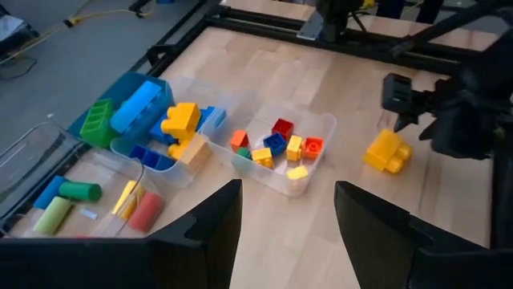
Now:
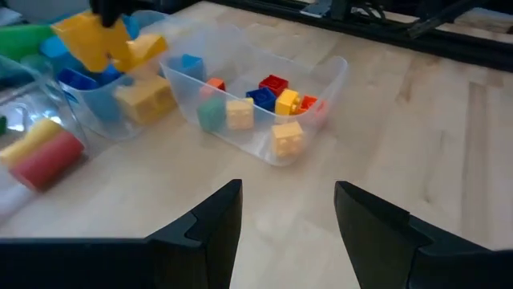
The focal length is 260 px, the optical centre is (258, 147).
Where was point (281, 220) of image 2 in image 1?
[299, 236]
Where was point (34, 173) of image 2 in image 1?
[141, 224]
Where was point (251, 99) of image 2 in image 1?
[269, 149]
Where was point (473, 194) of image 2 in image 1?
[426, 204]
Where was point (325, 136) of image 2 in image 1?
[324, 166]
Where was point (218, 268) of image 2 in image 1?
on the gripper
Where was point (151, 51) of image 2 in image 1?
[189, 118]
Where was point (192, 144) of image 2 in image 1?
hidden
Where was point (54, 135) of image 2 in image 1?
[142, 195]
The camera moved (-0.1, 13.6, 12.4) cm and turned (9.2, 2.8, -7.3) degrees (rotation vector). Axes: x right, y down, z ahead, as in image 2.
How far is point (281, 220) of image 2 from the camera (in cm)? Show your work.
Same point in image 1: (299, 236)
Lens distortion: small
Without the rotation = (299, 236) rotated by (-9.2, -2.8, 7.3) degrees = (273, 289)
Parallax in y = 289 - 220 = 69 px
Pixels from centre = 289 - 147 = 142 px
Depth = (focal length · move down - pixels from centre · move ahead) / parallax = (260 · 13.6 - 142 · 12.4) / 69 = (3536 - 1760.8) / 69 = 1775.2 / 69 = 25.7 cm
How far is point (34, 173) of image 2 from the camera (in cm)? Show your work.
Same point in image 1: (141, 224)
Lens distortion: small
Without the rotation = (141, 224) rotated by (-9.2, -2.8, 7.3) degrees = (105, 256)
Parallax in y = 256 - 173 = 83 px
Pixels from centre = 256 - 147 = 109 px
Depth = (focal length · move down - pixels from centre · move ahead) / parallax = (260 · 13.6 - 109 · 12.4) / 83 = (3536 - 1351.6) / 83 = 2184.4 / 83 = 26.3 cm
